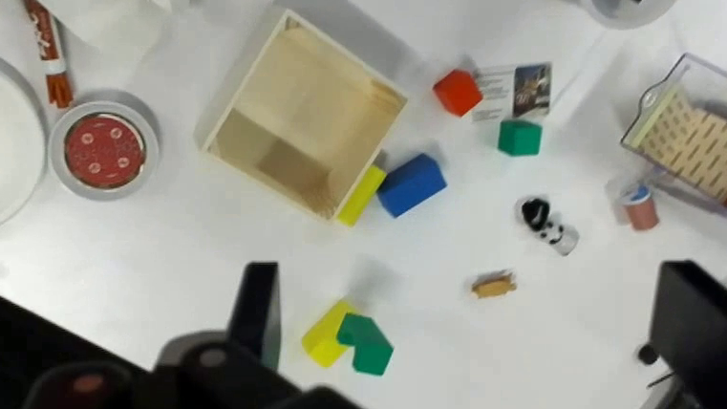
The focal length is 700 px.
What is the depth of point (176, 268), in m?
0.639
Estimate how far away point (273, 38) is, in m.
0.598
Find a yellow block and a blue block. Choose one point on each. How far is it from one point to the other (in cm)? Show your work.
Yellow block: at (322, 340), depth ≈ 68.0 cm
Blue block: at (412, 185), depth ≈ 65.1 cm
Offset across the image ≈ 17.2 cm
Depth offset = 68.0 - 65.1 = 2.9 cm
Straight-line distance = sqrt(offset across the image^2 + depth offset^2) = sqrt(17.2^2 + 2.9^2) = 17.4 cm
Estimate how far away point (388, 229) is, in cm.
69.2
